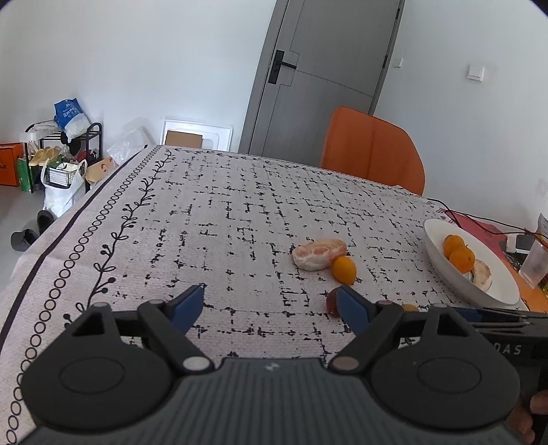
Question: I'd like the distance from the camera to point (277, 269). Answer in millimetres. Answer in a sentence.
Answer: Point (277, 269) has a depth from the camera of 234mm.

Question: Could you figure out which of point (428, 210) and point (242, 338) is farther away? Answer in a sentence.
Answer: Between point (428, 210) and point (242, 338), the greater distance from the camera belongs to point (428, 210).

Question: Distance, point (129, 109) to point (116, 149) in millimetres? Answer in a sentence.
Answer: The distance of point (129, 109) from point (116, 149) is about 318mm.

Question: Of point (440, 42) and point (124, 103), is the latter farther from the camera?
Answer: Yes

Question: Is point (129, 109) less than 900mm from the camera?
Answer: No

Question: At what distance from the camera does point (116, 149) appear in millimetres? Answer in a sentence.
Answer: The distance between the camera and point (116, 149) comes out to 1305mm.

